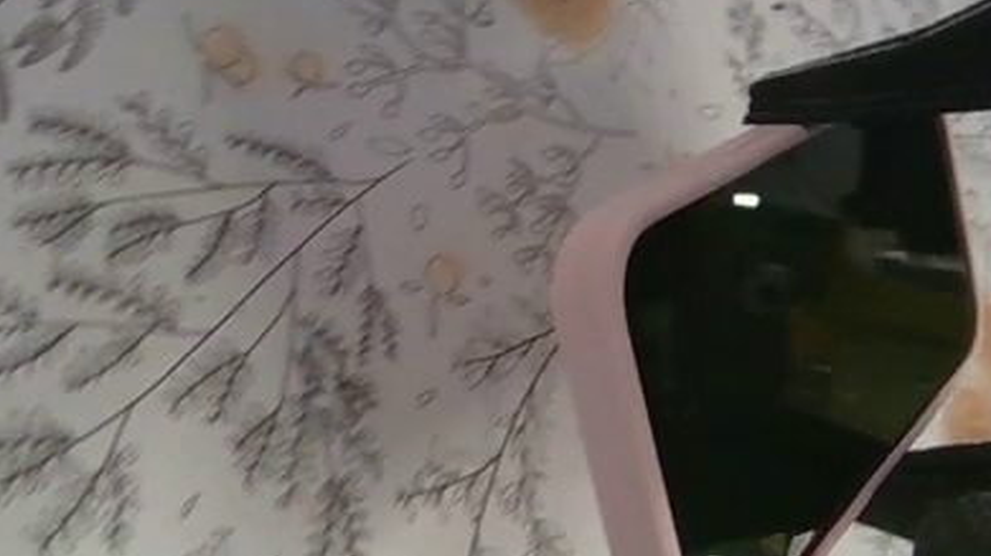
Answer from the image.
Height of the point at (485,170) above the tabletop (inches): 0.0
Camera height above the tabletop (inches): 7.7
